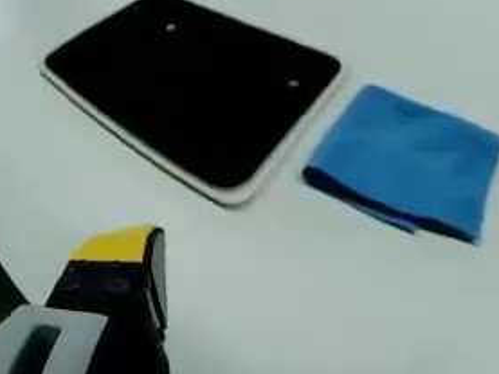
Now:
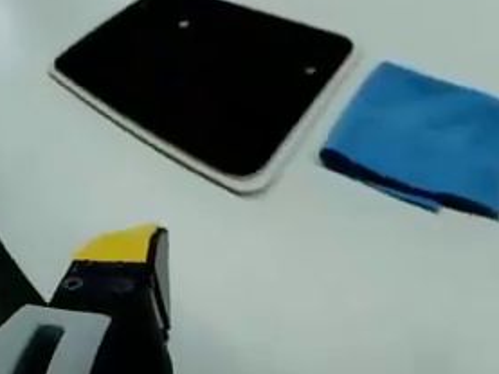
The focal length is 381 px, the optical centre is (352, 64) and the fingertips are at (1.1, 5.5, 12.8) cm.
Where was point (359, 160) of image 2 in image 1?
[342, 180]
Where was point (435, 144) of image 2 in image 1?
[417, 168]
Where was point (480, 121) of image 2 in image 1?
[461, 148]
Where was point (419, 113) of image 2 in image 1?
[403, 136]
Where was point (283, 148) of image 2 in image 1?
[268, 163]
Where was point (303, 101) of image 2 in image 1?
[290, 117]
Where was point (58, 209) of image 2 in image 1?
[44, 205]
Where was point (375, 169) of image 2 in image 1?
[357, 190]
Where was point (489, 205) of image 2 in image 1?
[465, 230]
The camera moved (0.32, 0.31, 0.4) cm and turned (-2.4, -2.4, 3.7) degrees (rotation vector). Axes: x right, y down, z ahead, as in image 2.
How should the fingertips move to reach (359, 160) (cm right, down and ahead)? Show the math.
Same point in image 1: (342, 180)
Lens distortion: small
Without the rotation = (342, 180) rotated by (2.4, 2.4, -3.7) degrees = (365, 163)
Shift in x = 365 - 359 = 6 px, too small to triangulate
Depth by eye ≈ 20.9 cm
Right of the camera = (x - centre x) * depth / focal length = (359 - 352) * 20.9 / 381 = 0.4 cm
Down from the camera = (y - centre y) * depth / focal length = (160 - 64) * 20.9 / 381 = 5.3 cm
Offset = (right, down, depth) - fingertips = (0.4, 5.3, 20.9) - (1.1, 5.5, 12.8) = (-0.7, -0.2, 8.1) cm
Between the fingers? no
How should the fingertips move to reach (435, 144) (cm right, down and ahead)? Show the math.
Same point in image 1: (417, 168)
Lens distortion: small
Without the rotation = (417, 168) rotated by (2.4, 2.4, -3.7) degrees = (439, 147)
Shift in x = 439 - 435 = 4 px, too small to triangulate
Depth by eye ≈ 22.3 cm
Right of the camera ≈ 5.0 cm
Down from the camera ≈ 4.9 cm
Offset = (right, down, depth) - fingertips = (5.0, 4.9, 22.3) - (1.1, 5.5, 12.8) = (3.9, -0.6, 9.5) cm
Between the fingers? no
